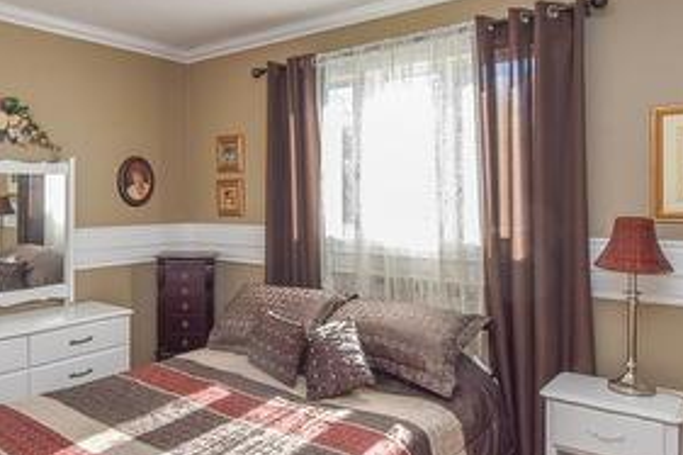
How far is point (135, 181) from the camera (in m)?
4.148
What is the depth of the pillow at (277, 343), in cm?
285.2
